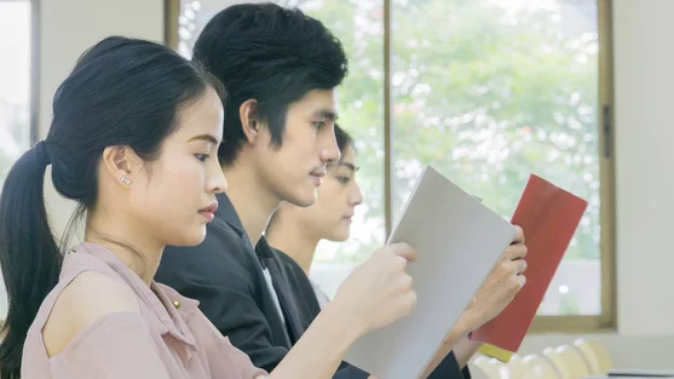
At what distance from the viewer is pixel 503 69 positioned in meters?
5.56

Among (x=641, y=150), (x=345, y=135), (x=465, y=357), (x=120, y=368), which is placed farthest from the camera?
(x=641, y=150)

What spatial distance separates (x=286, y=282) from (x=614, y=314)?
353 centimetres

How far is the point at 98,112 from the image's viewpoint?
4.53 feet

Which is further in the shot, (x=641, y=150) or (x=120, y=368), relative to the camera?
(x=641, y=150)

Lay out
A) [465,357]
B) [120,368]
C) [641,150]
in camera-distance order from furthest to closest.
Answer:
[641,150], [465,357], [120,368]

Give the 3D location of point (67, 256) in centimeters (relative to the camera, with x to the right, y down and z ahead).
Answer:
(-31, 8, 132)

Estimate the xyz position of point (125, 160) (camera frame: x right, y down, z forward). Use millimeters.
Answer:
(-253, -35, 1376)

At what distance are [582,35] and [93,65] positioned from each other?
4.45 m

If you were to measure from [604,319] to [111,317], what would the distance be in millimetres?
4581

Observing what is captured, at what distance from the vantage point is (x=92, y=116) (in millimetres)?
1382

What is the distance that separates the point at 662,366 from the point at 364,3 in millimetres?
2213

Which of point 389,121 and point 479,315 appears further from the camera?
point 389,121

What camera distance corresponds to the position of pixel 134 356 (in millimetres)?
1177

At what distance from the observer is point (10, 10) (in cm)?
553

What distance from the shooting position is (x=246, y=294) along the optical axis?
1810 mm

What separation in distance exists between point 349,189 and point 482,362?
80 centimetres

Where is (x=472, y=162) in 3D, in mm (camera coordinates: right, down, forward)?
(652, -128, 5534)

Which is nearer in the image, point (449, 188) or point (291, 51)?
point (449, 188)

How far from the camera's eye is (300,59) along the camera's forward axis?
204 cm

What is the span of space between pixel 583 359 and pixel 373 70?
6.13ft

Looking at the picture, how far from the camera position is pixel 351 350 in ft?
5.18

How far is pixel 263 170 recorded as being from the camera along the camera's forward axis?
205 centimetres
